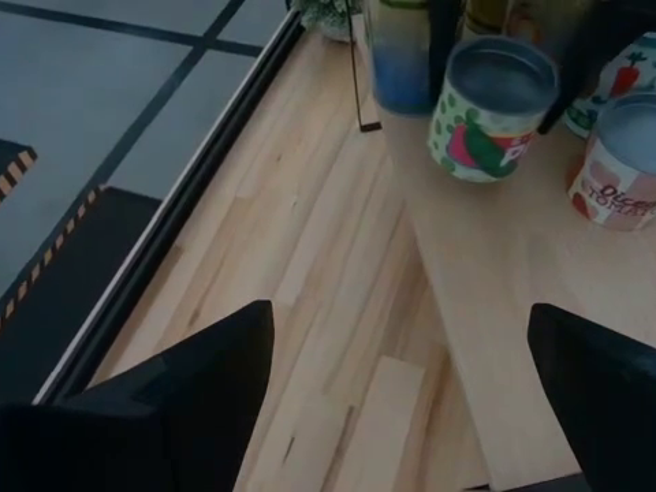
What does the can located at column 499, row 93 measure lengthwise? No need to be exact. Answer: close to 8 cm
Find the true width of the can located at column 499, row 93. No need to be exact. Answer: The can located at column 499, row 93: about 6 cm.
